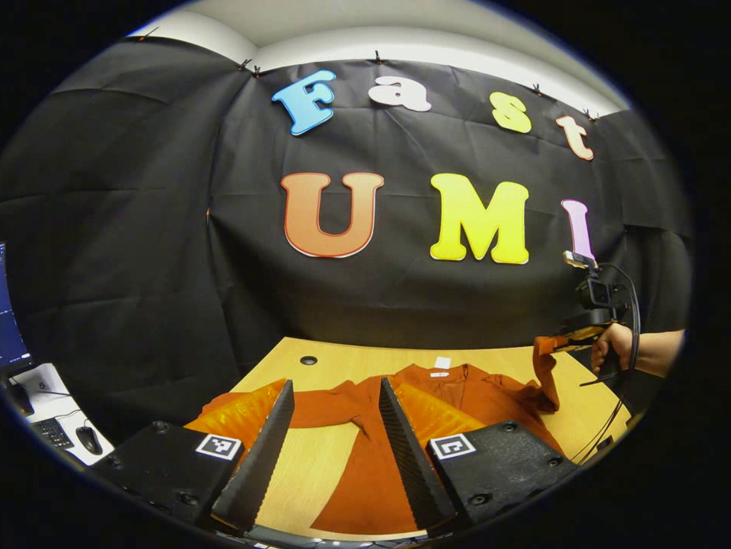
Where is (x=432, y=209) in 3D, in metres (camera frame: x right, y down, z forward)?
(0.206, -0.224, 0.700)

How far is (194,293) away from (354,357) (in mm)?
578

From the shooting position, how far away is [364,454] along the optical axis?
31.1 cm

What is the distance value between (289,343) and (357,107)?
3.183ft

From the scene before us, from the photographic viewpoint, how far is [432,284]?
0.721 m

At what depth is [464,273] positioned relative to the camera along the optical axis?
71.1 centimetres

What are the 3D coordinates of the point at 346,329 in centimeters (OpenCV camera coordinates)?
(-6.2, 20.2, 77.7)

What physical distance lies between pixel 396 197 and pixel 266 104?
0.673m

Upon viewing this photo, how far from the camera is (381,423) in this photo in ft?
1.308

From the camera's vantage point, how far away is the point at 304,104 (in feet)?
2.176

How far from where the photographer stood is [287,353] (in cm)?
68.8

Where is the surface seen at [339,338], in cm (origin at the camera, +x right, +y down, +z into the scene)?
(-8.6, 24.7, 79.1)

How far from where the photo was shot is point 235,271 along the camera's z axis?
0.760 metres

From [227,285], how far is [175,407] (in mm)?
573

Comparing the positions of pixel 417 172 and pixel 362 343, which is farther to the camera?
pixel 362 343

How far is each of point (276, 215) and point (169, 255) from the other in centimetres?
38.4

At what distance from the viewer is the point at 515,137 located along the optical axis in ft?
2.111

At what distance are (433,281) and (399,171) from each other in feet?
1.305

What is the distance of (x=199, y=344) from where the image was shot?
0.665 metres
